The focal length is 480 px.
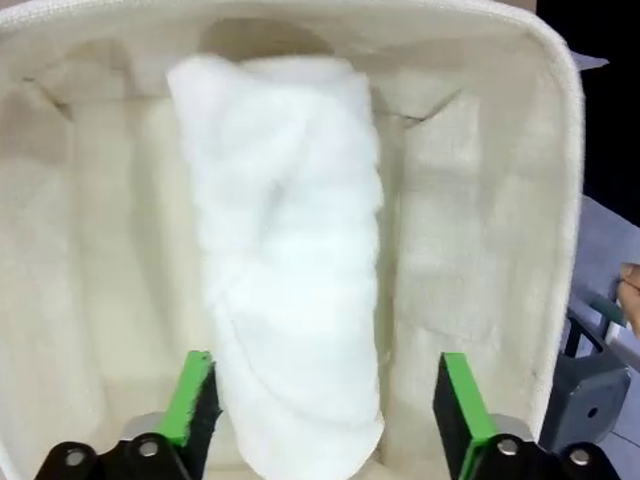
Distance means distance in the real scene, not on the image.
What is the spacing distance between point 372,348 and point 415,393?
0.272ft

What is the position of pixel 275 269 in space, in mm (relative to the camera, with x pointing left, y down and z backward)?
(17, 11, -188)

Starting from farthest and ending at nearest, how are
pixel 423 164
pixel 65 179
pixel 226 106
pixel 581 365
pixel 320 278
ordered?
pixel 581 365 → pixel 423 164 → pixel 65 179 → pixel 320 278 → pixel 226 106

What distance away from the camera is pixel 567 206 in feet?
0.558

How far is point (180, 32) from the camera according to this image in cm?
14.6

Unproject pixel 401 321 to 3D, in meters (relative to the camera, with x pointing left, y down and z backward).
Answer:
(-0.048, 0.049, -0.281)

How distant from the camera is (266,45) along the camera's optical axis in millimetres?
171

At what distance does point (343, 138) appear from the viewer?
0.574 ft

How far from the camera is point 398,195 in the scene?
26.3cm

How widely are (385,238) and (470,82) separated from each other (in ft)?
0.327

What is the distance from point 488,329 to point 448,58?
0.129 metres

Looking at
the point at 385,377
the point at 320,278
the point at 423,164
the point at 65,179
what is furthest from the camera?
the point at 385,377

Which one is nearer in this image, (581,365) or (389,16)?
(389,16)

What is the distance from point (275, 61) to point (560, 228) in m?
0.126

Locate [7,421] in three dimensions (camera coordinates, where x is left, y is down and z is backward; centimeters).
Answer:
(11.6, 6.5, -14.2)

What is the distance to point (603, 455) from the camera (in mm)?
87

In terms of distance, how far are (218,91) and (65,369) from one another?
0.526ft

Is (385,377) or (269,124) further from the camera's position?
(385,377)

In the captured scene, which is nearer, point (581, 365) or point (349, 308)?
point (349, 308)

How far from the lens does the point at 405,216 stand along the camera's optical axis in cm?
26.3

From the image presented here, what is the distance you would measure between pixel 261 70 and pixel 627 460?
7.070ft

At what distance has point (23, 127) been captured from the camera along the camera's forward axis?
17.5 cm

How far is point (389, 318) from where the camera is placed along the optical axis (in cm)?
28.8
